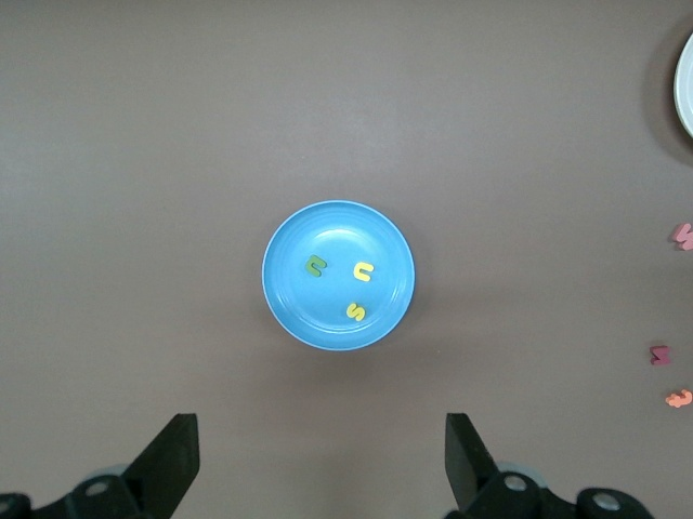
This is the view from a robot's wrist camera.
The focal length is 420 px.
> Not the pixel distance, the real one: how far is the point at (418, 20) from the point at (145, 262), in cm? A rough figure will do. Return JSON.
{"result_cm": 48}
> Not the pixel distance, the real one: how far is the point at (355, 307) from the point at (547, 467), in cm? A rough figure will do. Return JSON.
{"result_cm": 36}
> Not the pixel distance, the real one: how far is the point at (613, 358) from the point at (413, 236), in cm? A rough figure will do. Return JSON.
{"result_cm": 32}
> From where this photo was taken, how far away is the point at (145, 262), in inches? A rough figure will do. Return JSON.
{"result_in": 23}
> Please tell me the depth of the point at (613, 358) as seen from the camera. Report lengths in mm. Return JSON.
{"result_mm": 566}
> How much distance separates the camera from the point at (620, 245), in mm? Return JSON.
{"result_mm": 546}
